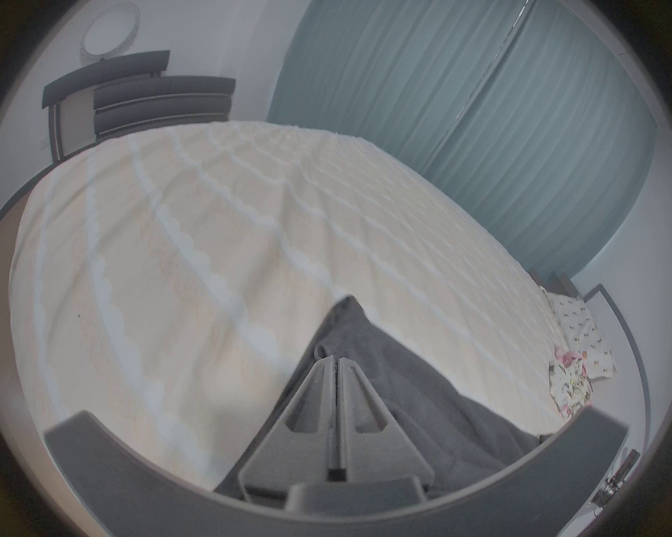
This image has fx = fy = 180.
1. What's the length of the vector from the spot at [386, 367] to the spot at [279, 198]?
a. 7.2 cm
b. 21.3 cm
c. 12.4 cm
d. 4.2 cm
b.
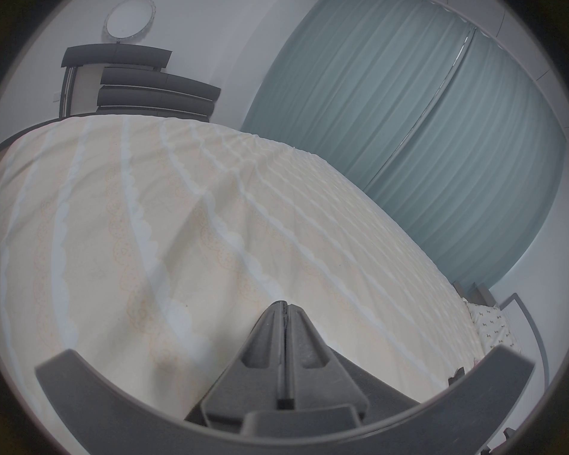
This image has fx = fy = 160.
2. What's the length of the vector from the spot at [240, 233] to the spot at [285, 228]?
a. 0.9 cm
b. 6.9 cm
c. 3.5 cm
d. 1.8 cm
b.
